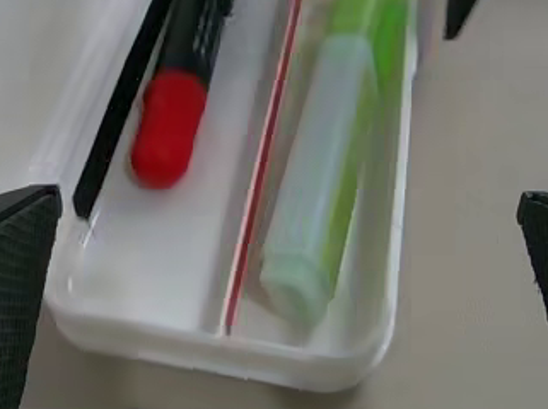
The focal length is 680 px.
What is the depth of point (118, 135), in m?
0.198
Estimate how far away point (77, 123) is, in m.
0.192
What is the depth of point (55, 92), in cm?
19.4
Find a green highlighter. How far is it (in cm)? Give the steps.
Pixel: (359, 55)
Opposite edges: (296, 134), (365, 154)
Size in pixels = √((365 − 296)² + (154 − 134)²) = 72 px
Physical size ≈ 1.9 cm
Distance from the camera = focal length × physical size ÷ size in pixels = 680 × 1.9 ÷ 72 = 17.9 cm
